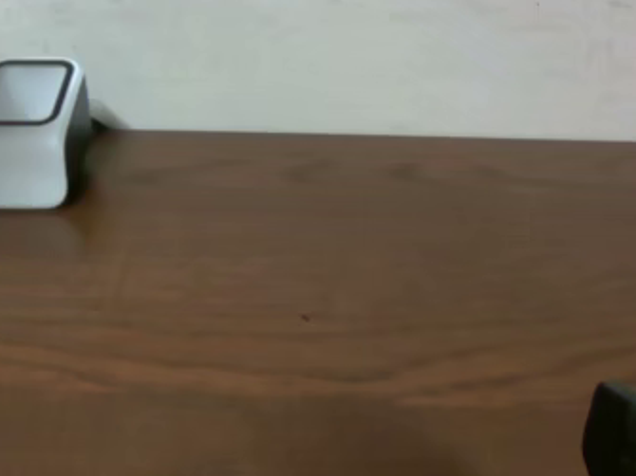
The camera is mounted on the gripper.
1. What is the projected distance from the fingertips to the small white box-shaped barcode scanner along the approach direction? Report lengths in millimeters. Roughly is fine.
Approximately 373 millimeters.
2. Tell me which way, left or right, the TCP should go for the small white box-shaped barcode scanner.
Looks like left.
